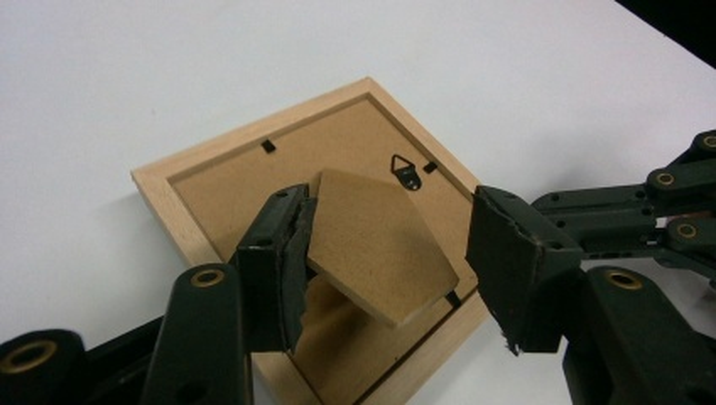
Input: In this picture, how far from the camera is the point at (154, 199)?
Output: In this image, the depth of the point at (154, 199) is roughly 5.1 inches.
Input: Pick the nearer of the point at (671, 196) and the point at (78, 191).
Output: In this photo, of the point at (671, 196) and the point at (78, 191), the one closer to the camera is the point at (671, 196).
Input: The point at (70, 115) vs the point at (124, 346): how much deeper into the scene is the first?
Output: Along the viewing axis, the point at (70, 115) lies beyond the point at (124, 346) by 4.5 inches.
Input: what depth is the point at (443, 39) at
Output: From the lens, the point at (443, 39) is about 11.1 inches away.
